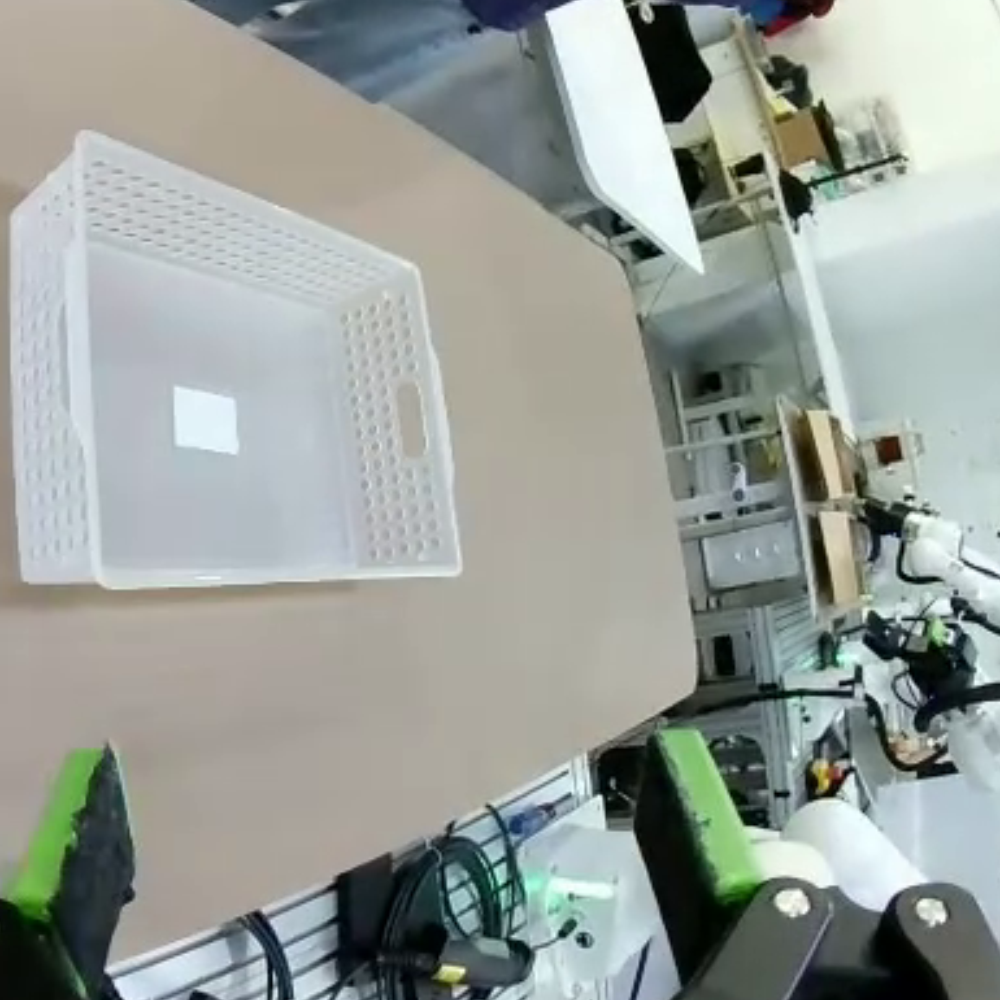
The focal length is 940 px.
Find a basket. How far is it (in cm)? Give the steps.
Pixel: (232, 416)
Opposite edges: (224, 188), (239, 582)
Size in the image = √((239 - 224)² + (582 - 188)²) = 394 px
Actual size ≈ 22.2 cm
Depth = focal length × actual size / size in the image = 940 × 22.2 / 394 = 53.0 cm
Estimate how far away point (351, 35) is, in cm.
120.8
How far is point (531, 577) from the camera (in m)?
0.824
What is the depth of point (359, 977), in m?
0.737
